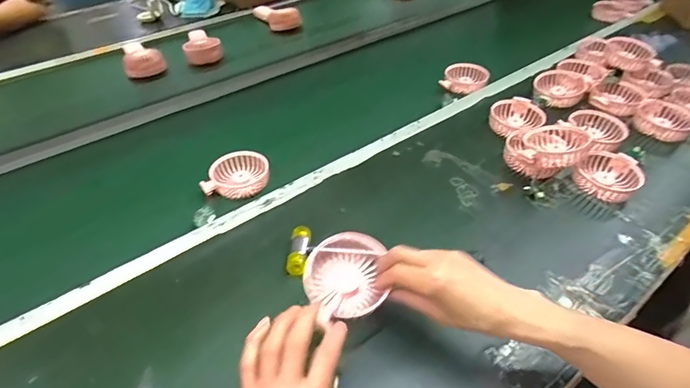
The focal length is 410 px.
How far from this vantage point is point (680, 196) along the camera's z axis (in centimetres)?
67.7

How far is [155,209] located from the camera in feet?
2.571

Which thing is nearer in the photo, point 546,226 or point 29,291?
point 546,226

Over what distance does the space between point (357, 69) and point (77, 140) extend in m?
0.585

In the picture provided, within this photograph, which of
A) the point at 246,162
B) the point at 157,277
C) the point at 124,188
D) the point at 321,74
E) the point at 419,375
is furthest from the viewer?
the point at 321,74

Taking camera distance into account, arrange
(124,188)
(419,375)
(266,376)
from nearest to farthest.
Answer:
(266,376), (419,375), (124,188)

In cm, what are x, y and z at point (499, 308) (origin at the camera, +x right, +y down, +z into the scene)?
(13.8, 10.2, 37.0)

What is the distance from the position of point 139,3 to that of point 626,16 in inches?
57.43

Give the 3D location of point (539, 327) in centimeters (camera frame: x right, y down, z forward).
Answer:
(17.1, 11.7, 36.4)

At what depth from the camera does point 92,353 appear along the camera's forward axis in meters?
0.432

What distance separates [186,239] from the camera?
21.97 inches

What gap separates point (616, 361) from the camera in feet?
1.179

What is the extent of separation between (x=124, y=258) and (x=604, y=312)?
75.7 centimetres

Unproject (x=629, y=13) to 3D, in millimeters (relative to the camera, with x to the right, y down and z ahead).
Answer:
(832, -527, 1214)

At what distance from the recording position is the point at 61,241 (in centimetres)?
72.2

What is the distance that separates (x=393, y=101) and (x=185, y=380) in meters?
0.710

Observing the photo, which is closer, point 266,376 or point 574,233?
point 266,376

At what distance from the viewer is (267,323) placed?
0.359 metres

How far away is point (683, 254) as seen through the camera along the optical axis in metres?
0.539

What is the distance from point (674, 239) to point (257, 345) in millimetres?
560

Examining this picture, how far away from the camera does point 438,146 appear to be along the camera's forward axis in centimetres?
67.9

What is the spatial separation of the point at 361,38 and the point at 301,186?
2.042 ft

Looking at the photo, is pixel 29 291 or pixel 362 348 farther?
pixel 29 291
